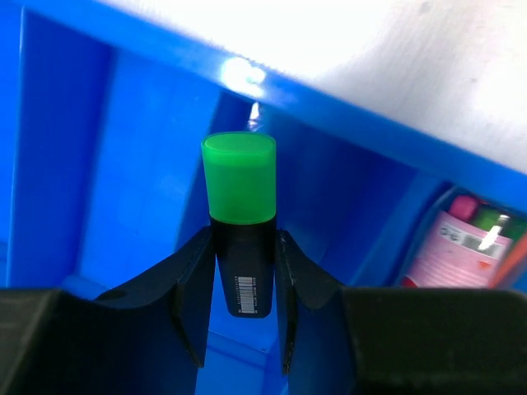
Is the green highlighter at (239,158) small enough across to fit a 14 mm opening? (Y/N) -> N
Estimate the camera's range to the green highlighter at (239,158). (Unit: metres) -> 0.111 m
